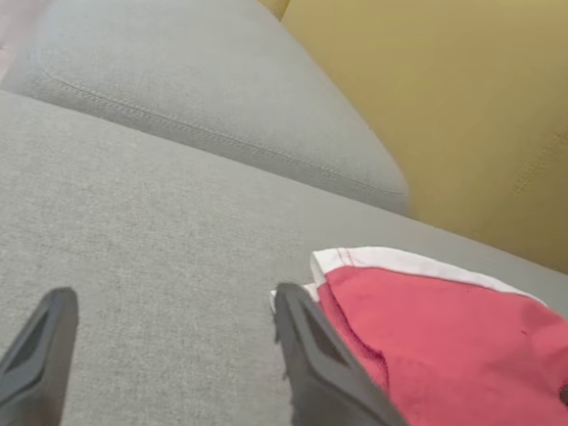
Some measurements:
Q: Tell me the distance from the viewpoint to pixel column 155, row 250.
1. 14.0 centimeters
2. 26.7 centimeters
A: 2.
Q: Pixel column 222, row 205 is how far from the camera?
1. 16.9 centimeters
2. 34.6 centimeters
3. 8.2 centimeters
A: 2.
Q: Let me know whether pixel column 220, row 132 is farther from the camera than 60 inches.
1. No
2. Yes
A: 1.
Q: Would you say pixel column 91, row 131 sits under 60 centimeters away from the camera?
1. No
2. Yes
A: 2.
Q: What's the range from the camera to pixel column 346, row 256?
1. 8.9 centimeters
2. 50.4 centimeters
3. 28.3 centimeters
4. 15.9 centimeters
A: 3.
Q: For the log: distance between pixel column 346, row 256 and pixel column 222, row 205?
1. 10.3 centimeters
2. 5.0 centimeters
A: 1.
